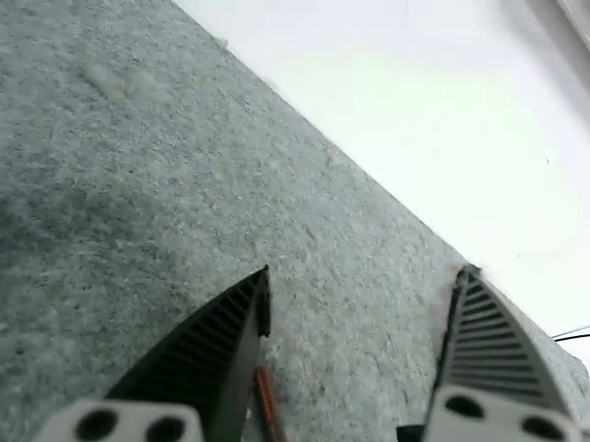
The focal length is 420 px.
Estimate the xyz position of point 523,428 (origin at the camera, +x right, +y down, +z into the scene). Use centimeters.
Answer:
(3.8, 3.5, 6.9)

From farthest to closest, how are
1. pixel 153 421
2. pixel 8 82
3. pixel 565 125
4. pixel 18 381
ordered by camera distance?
pixel 565 125 > pixel 8 82 > pixel 18 381 > pixel 153 421

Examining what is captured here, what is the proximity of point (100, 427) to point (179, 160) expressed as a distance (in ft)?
0.74

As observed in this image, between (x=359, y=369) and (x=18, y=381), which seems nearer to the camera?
(x=18, y=381)

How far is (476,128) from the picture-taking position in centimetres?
44.4

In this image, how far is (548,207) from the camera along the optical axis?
502mm

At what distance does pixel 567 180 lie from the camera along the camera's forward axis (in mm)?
474

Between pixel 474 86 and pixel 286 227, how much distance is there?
24.9cm

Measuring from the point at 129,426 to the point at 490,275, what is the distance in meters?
0.60

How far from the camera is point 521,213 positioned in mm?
512

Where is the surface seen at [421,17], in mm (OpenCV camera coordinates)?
(115, -184, 378)

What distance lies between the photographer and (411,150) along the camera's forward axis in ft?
1.54

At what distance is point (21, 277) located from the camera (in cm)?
17.6

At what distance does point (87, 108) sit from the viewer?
0.819 feet

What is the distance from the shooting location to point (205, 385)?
86 mm

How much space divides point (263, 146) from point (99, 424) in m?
0.31

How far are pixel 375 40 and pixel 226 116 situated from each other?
0.541ft

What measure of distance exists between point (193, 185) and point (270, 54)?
0.20 metres

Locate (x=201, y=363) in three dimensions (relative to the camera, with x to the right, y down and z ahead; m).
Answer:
(-0.021, 0.032, 0.092)

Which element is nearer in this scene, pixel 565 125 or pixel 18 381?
pixel 18 381

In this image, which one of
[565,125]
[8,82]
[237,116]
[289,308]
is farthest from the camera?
[565,125]

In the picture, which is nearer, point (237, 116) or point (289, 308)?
point (289, 308)

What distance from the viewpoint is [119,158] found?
246mm
